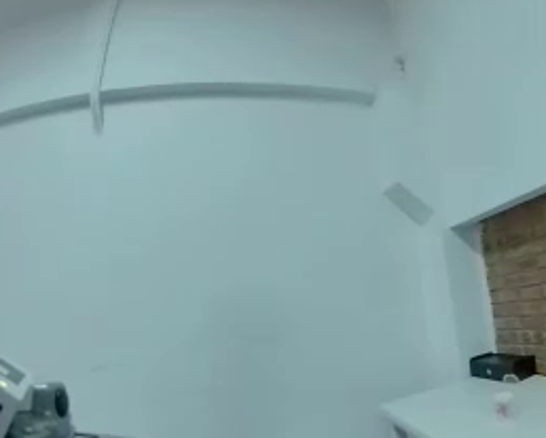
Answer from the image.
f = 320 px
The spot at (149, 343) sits 3.8 ft from the camera.
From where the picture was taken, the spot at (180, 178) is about 4.4 ft away.
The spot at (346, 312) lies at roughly 4.0 ft from the camera.
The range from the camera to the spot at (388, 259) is 4.3 ft.
